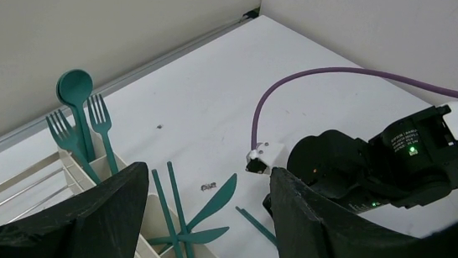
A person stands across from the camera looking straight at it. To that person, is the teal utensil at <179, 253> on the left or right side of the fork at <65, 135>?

Left

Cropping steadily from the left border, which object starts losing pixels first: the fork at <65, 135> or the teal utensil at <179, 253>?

The fork

